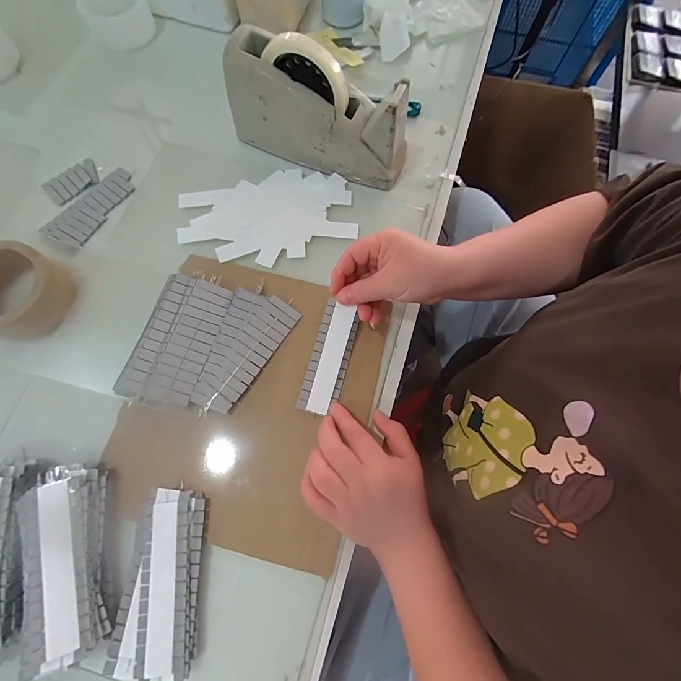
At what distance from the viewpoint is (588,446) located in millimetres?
225

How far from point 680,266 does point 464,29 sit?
20.15 inches

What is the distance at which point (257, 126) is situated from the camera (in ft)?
1.41

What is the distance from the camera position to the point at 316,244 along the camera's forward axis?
1.364 feet

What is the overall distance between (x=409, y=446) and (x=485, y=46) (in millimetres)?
582

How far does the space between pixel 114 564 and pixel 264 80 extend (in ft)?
1.63

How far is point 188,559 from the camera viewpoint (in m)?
0.30

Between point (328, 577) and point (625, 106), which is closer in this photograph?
point (328, 577)

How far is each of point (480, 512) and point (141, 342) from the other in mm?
331

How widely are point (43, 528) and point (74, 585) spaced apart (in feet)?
0.17

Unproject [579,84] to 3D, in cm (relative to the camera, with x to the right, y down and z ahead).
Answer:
(95.1, -102.0, 140.5)

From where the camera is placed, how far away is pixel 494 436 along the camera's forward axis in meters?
0.28

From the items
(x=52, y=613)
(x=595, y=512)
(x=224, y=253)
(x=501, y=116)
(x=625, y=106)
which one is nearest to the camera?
(x=595, y=512)

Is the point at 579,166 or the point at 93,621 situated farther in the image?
the point at 579,166

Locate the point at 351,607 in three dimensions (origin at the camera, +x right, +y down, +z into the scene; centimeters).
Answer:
(1.4, 34.5, 45.5)

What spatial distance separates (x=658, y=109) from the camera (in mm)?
1025

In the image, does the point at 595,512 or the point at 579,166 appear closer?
the point at 595,512

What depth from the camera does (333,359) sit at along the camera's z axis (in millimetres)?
369

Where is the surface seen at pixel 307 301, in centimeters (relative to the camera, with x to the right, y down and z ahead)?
(-3.7, -4.3, 39.0)

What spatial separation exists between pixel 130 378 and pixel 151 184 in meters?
0.26

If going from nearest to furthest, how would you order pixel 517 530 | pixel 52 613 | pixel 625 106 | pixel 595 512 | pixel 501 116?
1. pixel 595 512
2. pixel 517 530
3. pixel 52 613
4. pixel 501 116
5. pixel 625 106

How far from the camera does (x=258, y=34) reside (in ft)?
1.26

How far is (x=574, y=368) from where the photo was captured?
0.826 feet
